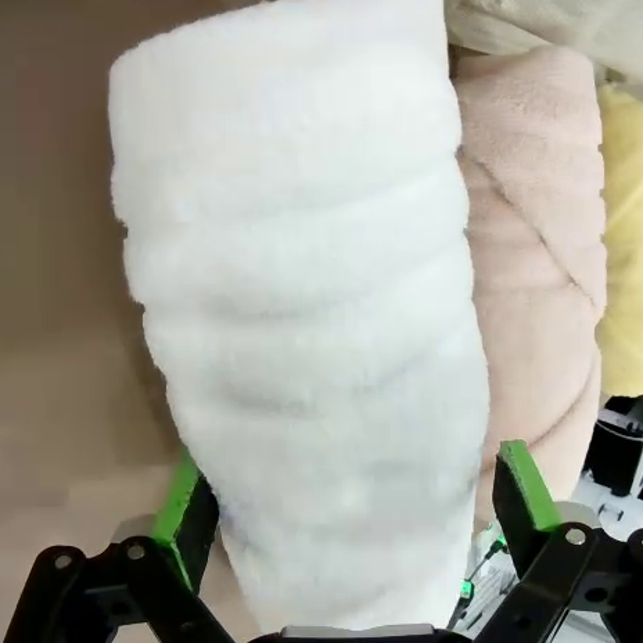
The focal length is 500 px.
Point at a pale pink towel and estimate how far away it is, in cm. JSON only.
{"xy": [530, 108], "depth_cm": 16.5}
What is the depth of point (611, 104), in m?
0.282
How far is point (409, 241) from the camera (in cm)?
8.9
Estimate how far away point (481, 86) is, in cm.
17.0
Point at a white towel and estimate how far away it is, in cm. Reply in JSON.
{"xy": [288, 193], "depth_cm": 7.8}
